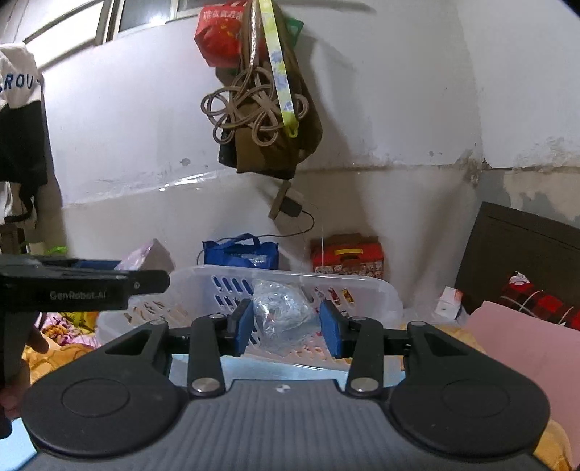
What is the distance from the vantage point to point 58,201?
0.86m

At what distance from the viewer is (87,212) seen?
881 mm

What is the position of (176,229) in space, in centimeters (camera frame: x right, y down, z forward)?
(-40.6, -4.8, 92.7)

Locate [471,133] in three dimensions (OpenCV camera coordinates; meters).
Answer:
(0.787, -0.467, 0.886)

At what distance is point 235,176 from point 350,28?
741 mm

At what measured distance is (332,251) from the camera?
951mm

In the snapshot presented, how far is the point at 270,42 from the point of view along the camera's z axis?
1.792 feet

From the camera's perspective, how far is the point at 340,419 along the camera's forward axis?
1.78 inches

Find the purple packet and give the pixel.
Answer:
(145, 254)

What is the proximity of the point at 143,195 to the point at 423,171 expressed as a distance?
106.2cm

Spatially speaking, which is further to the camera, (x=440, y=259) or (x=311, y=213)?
(x=440, y=259)

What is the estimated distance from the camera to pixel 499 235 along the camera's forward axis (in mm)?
795

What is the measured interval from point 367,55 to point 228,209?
78.2 centimetres

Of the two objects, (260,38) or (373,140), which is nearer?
(260,38)

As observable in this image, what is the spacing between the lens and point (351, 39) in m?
0.79

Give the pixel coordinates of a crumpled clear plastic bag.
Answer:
(283, 315)

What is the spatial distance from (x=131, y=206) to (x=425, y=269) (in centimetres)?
119.9

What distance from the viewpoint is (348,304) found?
297 mm

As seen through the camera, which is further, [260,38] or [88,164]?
[88,164]
